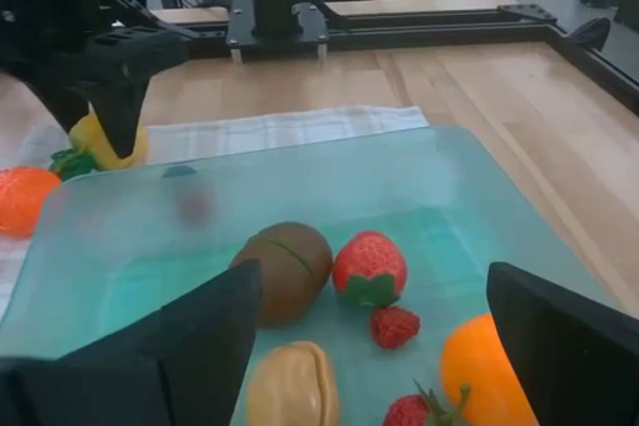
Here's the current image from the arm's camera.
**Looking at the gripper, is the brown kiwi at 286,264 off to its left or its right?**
left

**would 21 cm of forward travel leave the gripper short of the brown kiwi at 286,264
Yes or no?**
No.

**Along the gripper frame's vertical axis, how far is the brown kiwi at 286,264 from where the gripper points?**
Down: 4.3 cm.

